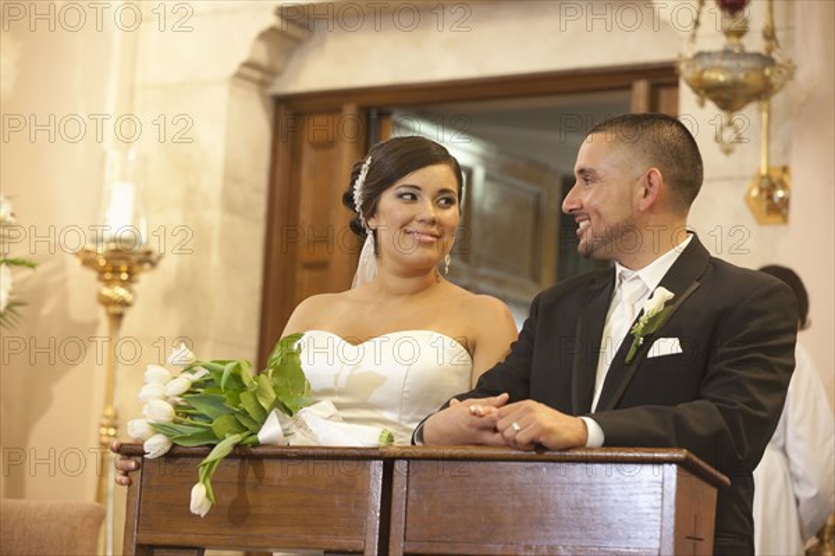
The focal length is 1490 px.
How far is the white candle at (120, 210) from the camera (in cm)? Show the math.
Edges: (123, 181), (122, 245)
Real size ≈ 32.3 cm
Apparent size = √((123 − 122)² + (245 − 181)²) = 64 px
Distance from the camera = focal length × real size / apparent size = 1490 × 32.3 / 64 = 752.0 cm
